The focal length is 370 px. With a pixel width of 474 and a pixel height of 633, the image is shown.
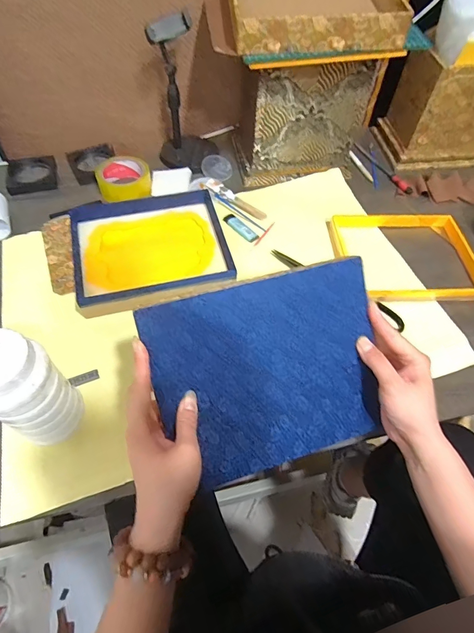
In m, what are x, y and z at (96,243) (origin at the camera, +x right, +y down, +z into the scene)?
(-0.237, -0.122, 0.628)

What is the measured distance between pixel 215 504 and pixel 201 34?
81.2 centimetres

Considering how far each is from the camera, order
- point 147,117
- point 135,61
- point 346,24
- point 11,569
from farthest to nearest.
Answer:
point 11,569 → point 147,117 → point 135,61 → point 346,24

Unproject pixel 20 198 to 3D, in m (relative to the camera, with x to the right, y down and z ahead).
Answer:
(-0.405, -0.220, 0.699)

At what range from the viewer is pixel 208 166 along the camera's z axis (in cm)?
77.3

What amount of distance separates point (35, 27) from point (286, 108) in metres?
0.460

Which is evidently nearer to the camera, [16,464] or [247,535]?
[16,464]

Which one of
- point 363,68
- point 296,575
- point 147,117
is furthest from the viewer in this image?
point 147,117

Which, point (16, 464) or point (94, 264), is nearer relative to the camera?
point (16, 464)

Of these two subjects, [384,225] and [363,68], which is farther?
[384,225]

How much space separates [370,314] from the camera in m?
0.420

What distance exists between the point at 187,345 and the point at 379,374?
0.205m

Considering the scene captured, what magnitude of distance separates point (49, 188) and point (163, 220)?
25.3 centimetres

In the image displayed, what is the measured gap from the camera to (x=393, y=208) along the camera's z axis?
0.736 m

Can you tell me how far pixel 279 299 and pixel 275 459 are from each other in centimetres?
17.9

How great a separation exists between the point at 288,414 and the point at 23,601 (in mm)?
1048

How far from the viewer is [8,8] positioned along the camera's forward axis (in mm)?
620

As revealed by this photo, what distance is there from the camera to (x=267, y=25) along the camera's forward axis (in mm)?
515

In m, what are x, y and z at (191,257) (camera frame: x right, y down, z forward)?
(-0.077, -0.100, 0.637)

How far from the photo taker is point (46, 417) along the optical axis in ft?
1.334

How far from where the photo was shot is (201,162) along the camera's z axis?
2.553 ft

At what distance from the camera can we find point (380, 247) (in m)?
0.684

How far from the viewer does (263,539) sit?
42.74 inches
